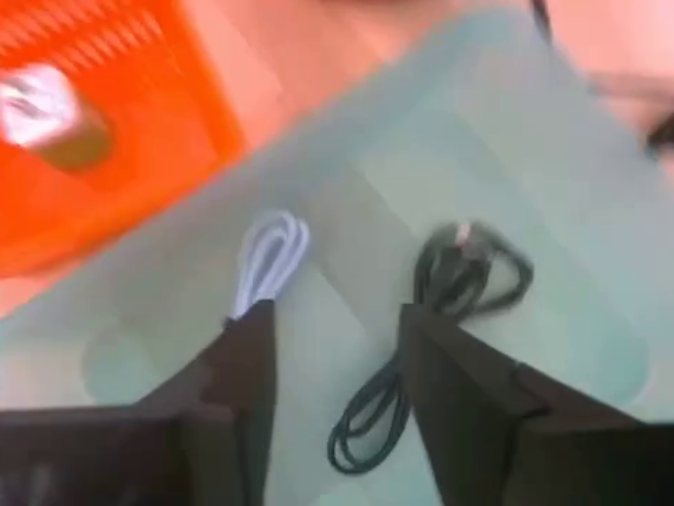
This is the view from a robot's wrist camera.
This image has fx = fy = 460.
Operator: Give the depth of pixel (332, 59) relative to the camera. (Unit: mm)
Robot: 244
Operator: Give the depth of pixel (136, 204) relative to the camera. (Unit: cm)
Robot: 17.8
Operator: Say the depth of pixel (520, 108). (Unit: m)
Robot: 0.246
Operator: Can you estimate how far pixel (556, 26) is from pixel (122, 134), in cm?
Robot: 23.6
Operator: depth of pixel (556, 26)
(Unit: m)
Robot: 0.254
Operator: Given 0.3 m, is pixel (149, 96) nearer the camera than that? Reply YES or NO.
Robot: YES
